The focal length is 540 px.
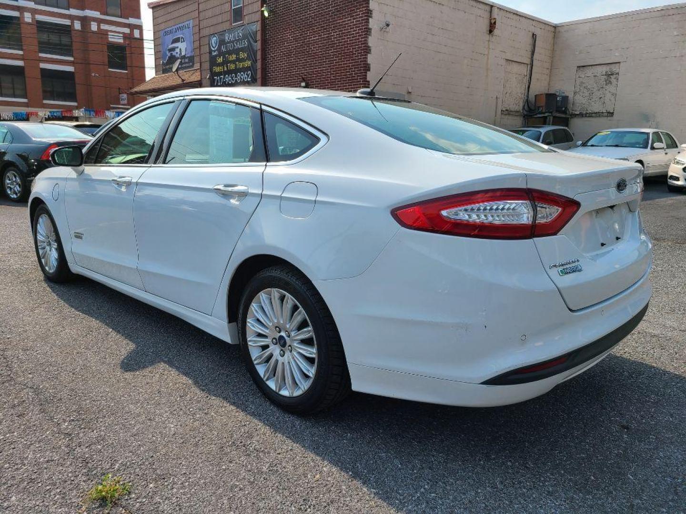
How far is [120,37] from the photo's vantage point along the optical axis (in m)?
48.3

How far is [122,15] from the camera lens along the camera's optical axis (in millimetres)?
48438

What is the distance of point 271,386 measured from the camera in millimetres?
2789

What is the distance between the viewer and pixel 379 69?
1463cm

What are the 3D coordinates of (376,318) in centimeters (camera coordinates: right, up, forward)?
(14, -26, 223)

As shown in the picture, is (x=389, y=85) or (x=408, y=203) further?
(x=389, y=85)

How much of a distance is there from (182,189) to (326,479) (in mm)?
1831

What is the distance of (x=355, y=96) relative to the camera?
3320 millimetres

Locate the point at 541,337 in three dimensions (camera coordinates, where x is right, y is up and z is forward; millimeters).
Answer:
(764, -309, 2070)

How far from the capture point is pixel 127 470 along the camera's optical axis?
89.7 inches

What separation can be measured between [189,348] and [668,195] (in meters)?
12.2

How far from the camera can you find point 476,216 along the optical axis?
2.03 m

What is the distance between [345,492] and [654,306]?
338 cm

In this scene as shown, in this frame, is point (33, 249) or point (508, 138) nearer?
point (508, 138)

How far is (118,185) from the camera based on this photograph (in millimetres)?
3719

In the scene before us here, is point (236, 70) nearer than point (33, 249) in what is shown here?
No

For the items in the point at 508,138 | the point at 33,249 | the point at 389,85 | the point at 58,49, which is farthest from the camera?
the point at 58,49

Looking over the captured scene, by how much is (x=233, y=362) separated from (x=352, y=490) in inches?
55.9

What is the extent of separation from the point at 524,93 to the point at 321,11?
319 inches

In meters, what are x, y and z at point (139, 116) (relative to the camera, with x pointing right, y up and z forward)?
(-1.49, 1.03, 3.95)

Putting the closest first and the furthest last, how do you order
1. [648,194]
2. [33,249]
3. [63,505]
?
[63,505]
[33,249]
[648,194]

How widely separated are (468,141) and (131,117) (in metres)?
2.58

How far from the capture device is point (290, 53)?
54.1 ft
